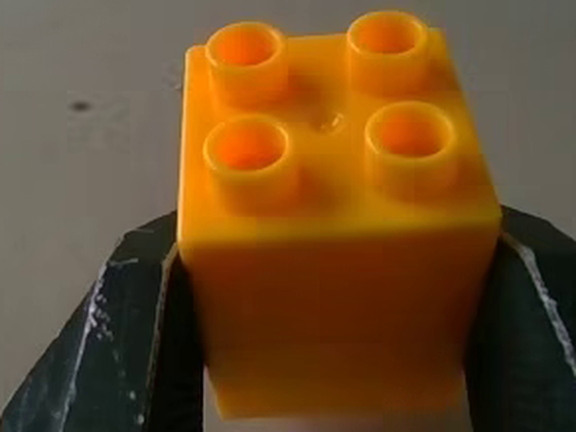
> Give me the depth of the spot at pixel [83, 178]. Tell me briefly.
The camera is 14.2 centimetres from the spot at pixel [83, 178].
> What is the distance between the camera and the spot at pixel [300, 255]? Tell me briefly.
The camera is 7.8 centimetres from the spot at pixel [300, 255].
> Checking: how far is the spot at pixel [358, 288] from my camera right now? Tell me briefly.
Estimated at 8.2 centimetres.
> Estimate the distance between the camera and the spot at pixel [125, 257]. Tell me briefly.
7.9 centimetres.
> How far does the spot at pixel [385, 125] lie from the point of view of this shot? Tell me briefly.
It's about 8.1 centimetres away.
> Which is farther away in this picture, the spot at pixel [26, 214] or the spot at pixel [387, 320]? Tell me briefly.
The spot at pixel [26, 214], I'd say.
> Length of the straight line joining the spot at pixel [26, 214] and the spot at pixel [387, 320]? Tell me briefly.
Approximately 7.6 centimetres.
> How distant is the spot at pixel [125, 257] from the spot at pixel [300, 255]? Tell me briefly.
About 1.8 centimetres apart.
